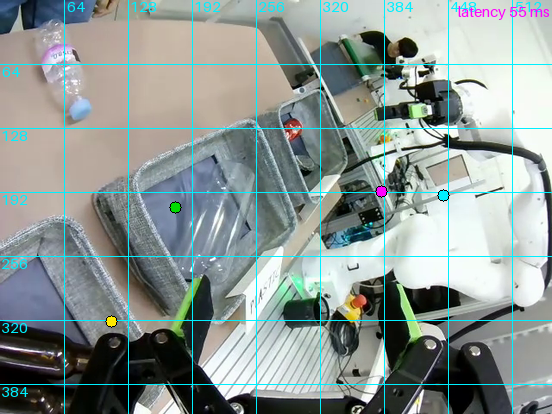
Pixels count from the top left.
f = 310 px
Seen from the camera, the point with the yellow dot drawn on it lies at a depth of 32.1 centimetres.
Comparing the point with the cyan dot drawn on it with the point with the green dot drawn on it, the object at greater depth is the point with the cyan dot drawn on it.
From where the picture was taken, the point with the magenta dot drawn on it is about 181.3 centimetres away.
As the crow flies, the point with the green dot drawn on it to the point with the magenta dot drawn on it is 155.7 centimetres.
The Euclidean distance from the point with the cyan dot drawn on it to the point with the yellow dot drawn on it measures 234.7 centimetres.
